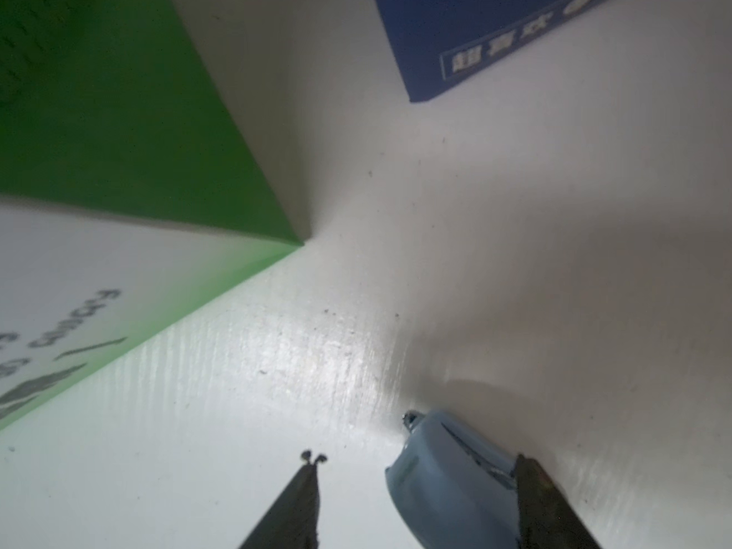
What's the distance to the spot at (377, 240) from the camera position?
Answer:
12.3 centimeters.
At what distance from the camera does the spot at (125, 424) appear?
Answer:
15.4 centimeters.
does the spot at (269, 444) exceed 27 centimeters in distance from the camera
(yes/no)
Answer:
No.
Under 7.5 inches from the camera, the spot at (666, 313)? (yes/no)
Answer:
Yes.
